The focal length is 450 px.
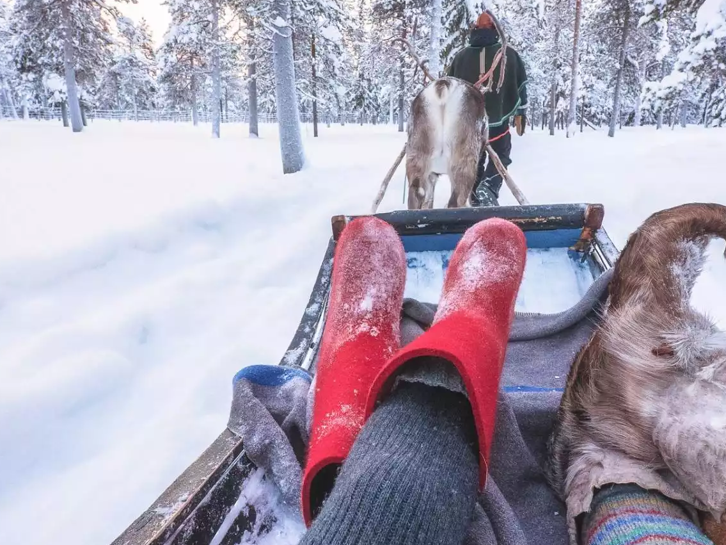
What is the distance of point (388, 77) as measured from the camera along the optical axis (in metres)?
30.1

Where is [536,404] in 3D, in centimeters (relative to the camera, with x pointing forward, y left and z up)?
(148, -59, -45)

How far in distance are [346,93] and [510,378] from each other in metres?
26.0

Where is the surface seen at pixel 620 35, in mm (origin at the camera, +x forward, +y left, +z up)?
(20331, -12073, 10981)

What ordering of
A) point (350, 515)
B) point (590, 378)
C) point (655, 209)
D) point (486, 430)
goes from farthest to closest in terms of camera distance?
point (655, 209), point (590, 378), point (486, 430), point (350, 515)

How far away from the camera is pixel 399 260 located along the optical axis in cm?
221

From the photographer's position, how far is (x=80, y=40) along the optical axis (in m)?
17.1

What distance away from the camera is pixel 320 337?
7.58 feet

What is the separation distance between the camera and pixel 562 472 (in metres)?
1.33

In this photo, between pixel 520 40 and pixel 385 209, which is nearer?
pixel 385 209

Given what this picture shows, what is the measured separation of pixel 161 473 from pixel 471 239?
1.75 meters

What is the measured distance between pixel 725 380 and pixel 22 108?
69526mm

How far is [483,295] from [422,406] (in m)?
0.69

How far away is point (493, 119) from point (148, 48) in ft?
52.1

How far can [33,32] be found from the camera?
672 inches

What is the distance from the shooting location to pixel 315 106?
27356 mm

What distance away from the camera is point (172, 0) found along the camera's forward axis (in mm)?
18283

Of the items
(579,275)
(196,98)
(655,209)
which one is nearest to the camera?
(579,275)

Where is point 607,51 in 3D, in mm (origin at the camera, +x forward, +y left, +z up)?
(22266, -12557, 11199)

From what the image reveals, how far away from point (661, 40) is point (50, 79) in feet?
79.7

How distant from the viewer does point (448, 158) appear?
13.8 ft

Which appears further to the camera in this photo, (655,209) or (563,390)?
(655,209)

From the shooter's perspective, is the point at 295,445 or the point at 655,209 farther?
the point at 655,209
